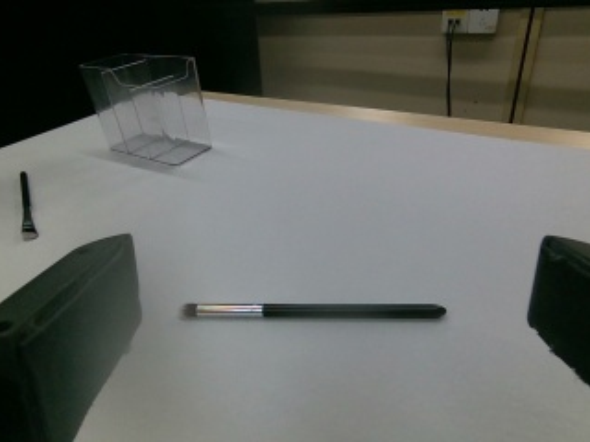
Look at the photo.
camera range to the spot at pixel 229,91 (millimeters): 1391
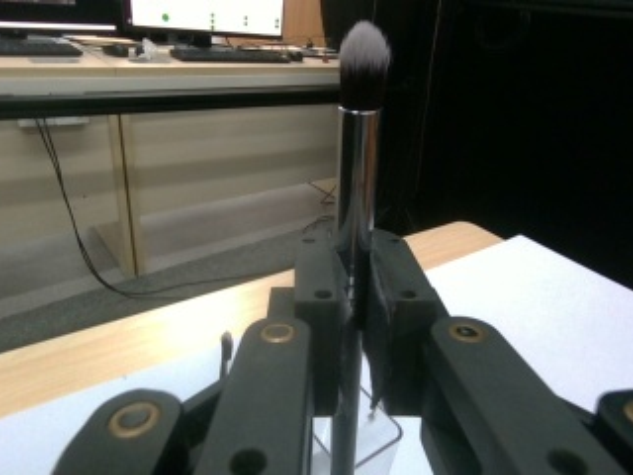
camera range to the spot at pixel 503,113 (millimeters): 1242
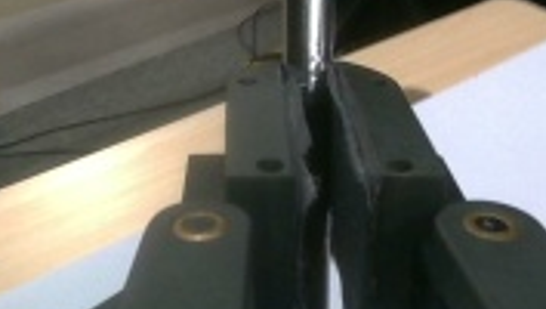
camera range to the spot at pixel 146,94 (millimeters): 1676
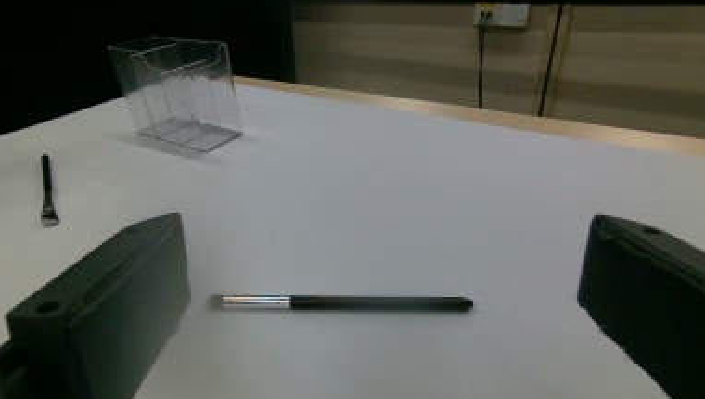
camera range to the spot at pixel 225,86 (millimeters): 422
